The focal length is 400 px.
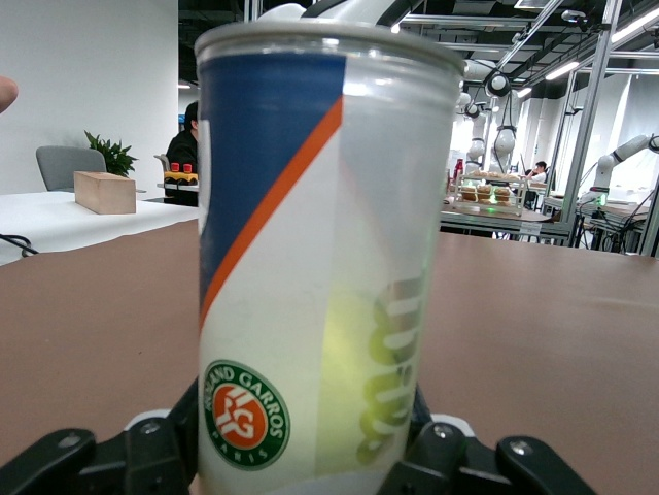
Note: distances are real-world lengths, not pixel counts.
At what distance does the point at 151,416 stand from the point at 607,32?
1926 mm

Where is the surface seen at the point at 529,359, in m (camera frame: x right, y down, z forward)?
(0.204, 0.111, 0.410)

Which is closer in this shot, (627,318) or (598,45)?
(627,318)

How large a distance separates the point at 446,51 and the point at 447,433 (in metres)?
0.098

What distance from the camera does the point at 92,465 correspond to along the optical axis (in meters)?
0.102

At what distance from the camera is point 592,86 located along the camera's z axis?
60.70 inches

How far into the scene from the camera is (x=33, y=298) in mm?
454

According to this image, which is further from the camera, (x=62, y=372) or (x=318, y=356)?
(x=62, y=372)

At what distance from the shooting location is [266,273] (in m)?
0.091

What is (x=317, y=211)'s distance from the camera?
86 millimetres

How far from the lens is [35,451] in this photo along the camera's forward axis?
10.0 centimetres

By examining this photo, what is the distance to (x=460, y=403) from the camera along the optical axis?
1.060 ft

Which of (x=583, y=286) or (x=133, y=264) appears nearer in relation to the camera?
(x=133, y=264)

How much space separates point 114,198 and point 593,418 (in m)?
1.123

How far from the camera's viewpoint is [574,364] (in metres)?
0.408

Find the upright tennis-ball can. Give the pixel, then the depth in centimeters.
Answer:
(323, 268), 8.9 centimeters

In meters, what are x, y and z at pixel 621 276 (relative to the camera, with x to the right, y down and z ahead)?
(0.584, 0.051, 0.800)
